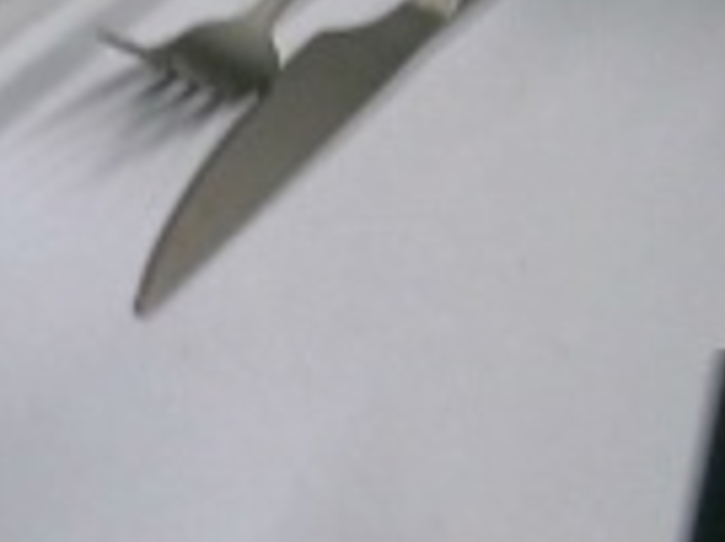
(1) How far does point (104, 13) lie from the point of view of this shot, in centimetres? Number only.
Solution: 26.5
(2) How far does point (298, 517) lie from the point of view of this shot, in centimetres? Number only.
Solution: 18.6
(3) How far does point (416, 115) lie from the point of view of this shot, in centimetres? Number only.
Solution: 26.7
(4) How far does point (298, 340) lie from the point of view of this shot, in centimetres? Number only.
Solution: 21.2
(5) How far does point (93, 313) lie from the point of view of this shot, in centimetres? Number only.
Solution: 20.3
